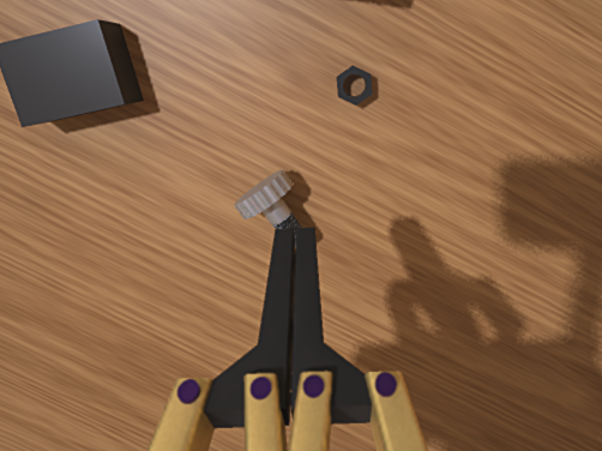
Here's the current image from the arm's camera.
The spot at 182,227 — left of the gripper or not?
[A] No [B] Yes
B
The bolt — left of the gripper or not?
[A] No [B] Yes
B
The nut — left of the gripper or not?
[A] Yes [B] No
B
